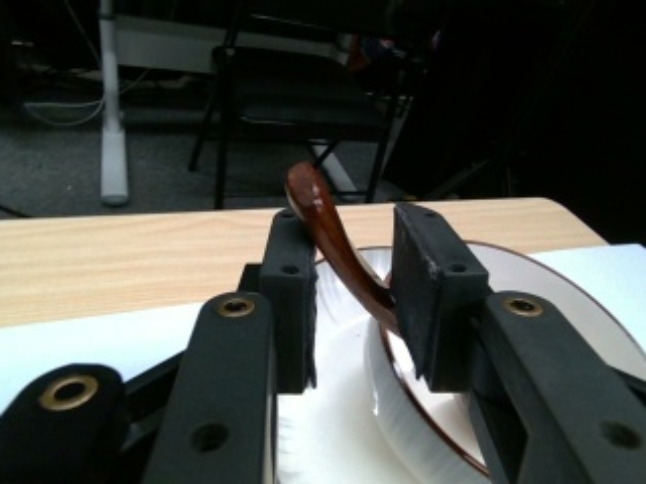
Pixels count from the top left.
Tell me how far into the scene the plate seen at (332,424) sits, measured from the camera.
Around 19.5 cm.
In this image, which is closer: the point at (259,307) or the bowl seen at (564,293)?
Pretty sure it's the point at (259,307).
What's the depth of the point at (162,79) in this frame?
172.4 cm or so.
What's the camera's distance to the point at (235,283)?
Maybe 28.1 cm.
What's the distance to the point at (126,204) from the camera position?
The depth is 119.7 cm.
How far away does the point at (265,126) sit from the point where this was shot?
Somewhere near 95.2 cm.
